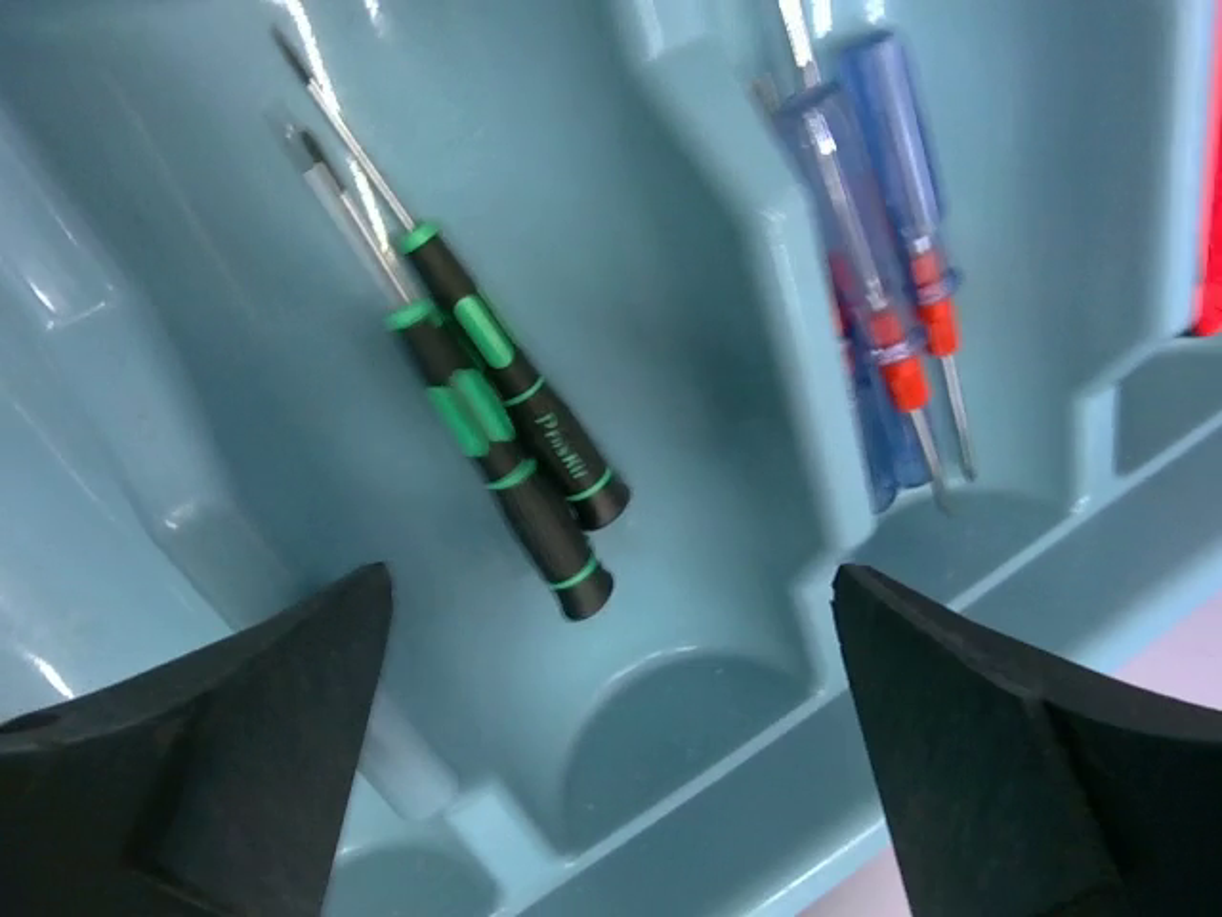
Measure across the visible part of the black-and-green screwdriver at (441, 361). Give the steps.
Physical span ≈ 14.7 cm
Edge pixels: (294, 128), (597, 609)
Span in pixels = √((597 − 294)² + (609 − 128)²) = 568 px
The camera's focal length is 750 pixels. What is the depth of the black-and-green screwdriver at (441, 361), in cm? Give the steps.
Distance = focal length × physical span ÷ span in pixels = 750 × 14.7 ÷ 568 = 19.4 cm
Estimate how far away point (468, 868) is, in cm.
23.6
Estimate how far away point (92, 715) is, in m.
0.077
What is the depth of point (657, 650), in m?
0.270
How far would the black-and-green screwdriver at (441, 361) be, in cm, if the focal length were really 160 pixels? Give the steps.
Distance = focal length × physical span ÷ span in pixels = 160 × 14.7 ÷ 568 = 4.1 cm
